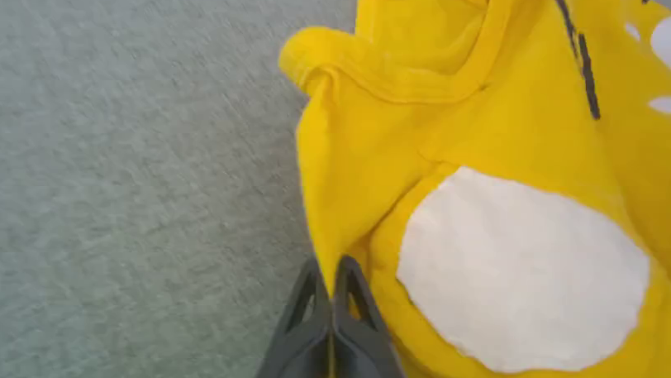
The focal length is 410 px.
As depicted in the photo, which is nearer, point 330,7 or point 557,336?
point 557,336

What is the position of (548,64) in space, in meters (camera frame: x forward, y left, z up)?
(0.174, -0.091, 0.053)

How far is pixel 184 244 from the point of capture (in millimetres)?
122

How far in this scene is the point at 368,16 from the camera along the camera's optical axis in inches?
7.79

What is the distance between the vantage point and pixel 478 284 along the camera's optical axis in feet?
0.386

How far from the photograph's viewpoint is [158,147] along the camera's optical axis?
13.9 centimetres

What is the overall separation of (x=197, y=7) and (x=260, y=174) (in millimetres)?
97

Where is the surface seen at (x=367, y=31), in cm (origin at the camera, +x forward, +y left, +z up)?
(19.1, -1.5, 7.2)

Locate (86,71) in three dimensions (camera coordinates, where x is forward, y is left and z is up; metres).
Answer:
(0.152, 0.091, 0.043)

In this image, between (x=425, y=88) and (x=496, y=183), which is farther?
(x=425, y=88)

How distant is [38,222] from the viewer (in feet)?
0.383

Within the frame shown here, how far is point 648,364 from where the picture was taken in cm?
10.4

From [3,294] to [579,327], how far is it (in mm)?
154

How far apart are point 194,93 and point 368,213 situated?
0.082 metres

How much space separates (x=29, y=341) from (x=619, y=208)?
18.0 cm

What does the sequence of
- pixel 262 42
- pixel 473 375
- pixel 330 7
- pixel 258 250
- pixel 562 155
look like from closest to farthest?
pixel 473 375, pixel 258 250, pixel 562 155, pixel 262 42, pixel 330 7

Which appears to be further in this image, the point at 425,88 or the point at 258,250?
the point at 425,88

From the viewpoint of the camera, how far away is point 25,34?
15.9 cm

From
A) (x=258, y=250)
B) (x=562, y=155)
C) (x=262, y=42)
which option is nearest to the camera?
(x=258, y=250)

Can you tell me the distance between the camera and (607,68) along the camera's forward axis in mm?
192

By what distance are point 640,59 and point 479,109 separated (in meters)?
0.100

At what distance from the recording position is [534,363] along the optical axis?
10.5 centimetres

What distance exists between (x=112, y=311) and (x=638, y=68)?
23.6 cm
